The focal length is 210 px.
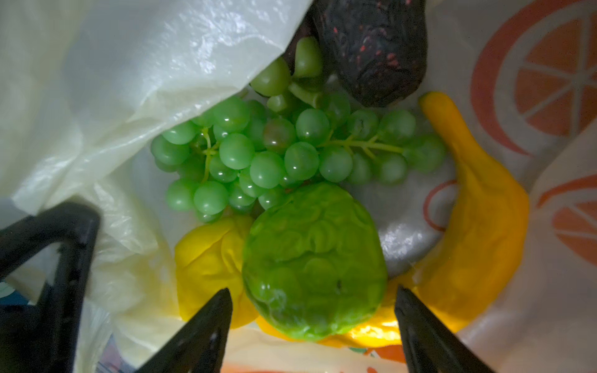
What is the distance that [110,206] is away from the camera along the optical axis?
0.366 ft

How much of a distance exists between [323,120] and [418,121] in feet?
0.170

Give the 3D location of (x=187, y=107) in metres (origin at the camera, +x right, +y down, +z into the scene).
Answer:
(-0.046, -0.025, 0.077)

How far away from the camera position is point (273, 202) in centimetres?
12.1

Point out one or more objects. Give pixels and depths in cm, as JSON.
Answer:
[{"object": "dark avocado", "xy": [372, 48], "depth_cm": 8.1}, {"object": "yellow lemon", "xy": [210, 258], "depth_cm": 12.2}, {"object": "bumpy green fruit", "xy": [315, 261], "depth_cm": 8.5}, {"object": "banana", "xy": [478, 226], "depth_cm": 9.2}]

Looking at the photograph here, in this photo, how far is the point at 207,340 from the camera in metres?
0.076

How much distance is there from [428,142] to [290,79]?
0.248ft

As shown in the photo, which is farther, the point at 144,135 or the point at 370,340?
the point at 370,340

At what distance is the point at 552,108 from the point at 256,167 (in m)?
0.141

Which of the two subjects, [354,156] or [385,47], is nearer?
[385,47]

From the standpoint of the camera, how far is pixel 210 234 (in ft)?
0.420

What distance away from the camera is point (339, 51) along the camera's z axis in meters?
0.087

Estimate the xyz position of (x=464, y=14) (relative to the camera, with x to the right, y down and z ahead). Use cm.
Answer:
(7.5, -7.7, 10.3)

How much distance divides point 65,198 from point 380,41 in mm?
153

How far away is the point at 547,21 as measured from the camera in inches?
3.62

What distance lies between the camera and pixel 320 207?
0.098m

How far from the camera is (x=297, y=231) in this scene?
3.58 inches

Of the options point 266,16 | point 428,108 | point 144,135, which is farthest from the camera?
point 428,108
